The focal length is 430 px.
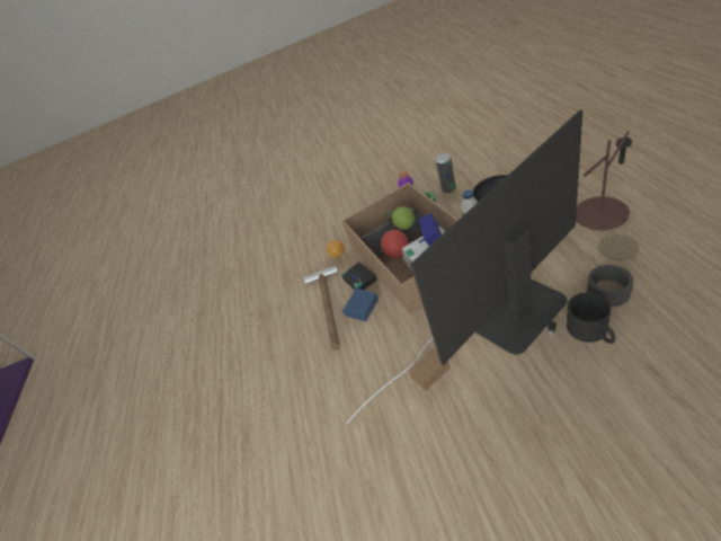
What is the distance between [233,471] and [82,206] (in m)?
2.054

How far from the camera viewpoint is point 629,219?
1.195m

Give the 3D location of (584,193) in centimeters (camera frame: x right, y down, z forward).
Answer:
(68.8, -23.8, 131.7)

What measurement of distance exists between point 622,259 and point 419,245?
526 millimetres

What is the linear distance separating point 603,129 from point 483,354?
1009 millimetres

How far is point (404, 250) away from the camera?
1242 millimetres

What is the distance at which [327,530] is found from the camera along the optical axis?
2.860ft

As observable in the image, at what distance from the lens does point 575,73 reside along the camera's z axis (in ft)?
5.979

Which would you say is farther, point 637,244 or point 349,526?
point 637,244

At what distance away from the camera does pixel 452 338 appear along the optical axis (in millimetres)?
926

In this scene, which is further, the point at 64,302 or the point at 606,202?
the point at 64,302

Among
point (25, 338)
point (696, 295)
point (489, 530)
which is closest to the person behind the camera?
point (489, 530)

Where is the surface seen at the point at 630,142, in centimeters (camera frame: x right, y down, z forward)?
(73.7, -34.9, 116.8)

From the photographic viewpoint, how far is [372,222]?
143.7 cm

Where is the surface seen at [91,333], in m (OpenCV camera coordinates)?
(-0.986, 0.229, 1.569)

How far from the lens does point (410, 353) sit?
3.622 feet

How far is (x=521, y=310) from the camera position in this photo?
103.8cm

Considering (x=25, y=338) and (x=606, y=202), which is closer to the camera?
(x=606, y=202)

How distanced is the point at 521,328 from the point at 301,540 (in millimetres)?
679

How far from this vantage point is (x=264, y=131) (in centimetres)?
238.6

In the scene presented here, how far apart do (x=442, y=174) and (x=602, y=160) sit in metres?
0.511

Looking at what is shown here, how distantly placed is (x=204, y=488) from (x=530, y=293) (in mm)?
906

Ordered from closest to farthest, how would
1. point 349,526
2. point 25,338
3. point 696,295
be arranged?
point 349,526 < point 696,295 < point 25,338
